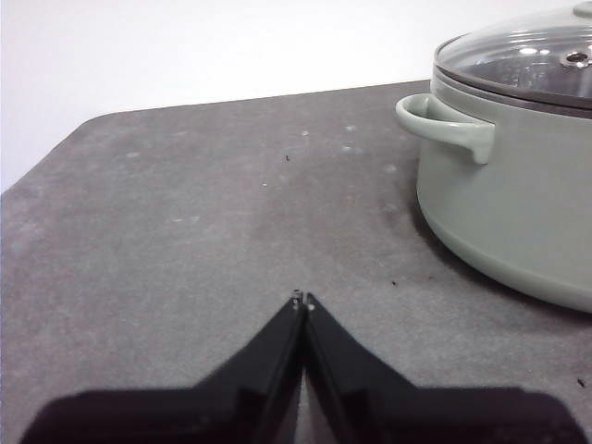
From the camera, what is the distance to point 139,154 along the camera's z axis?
571 millimetres

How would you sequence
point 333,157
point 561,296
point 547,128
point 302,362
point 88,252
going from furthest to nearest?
1. point 333,157
2. point 88,252
3. point 561,296
4. point 547,128
5. point 302,362

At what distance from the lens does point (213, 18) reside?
68.9cm

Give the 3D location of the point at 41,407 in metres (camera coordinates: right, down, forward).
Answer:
(-0.154, 0.109, 0.248)

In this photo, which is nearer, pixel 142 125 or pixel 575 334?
pixel 575 334

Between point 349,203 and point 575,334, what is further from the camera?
point 349,203

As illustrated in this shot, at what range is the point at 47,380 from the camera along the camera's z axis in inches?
10.37

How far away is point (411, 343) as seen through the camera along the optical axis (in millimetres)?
263

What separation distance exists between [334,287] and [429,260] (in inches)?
3.12

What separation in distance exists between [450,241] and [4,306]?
34.2cm

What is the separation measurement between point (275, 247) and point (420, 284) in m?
0.124

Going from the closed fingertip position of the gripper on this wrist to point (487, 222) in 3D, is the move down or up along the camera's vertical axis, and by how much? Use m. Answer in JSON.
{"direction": "up", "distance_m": 0.027}

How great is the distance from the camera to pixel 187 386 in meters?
0.251

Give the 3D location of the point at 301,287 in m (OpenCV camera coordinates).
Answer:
(-0.001, 0.049, 0.315)

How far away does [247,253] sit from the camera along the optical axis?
35.6 centimetres

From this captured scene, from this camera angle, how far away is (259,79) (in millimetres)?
746

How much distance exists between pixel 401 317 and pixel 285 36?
1.906 ft

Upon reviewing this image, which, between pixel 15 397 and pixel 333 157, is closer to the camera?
pixel 15 397

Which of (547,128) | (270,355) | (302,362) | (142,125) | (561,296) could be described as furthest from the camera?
(142,125)

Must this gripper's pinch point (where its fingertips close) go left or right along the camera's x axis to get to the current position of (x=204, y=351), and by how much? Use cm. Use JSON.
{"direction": "left", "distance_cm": 6.3}

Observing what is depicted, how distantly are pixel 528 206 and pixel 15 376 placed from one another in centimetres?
33.1

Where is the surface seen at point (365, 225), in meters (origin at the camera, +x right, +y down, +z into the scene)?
(0.057, 0.002, 0.378)

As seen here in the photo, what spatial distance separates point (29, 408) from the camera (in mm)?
247

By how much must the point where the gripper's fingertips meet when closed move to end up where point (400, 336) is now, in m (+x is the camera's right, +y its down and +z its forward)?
(0.063, 0.046, 0.136)

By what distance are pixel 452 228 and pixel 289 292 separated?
12.6cm

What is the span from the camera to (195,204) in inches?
17.19

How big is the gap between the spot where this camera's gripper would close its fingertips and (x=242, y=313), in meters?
0.174
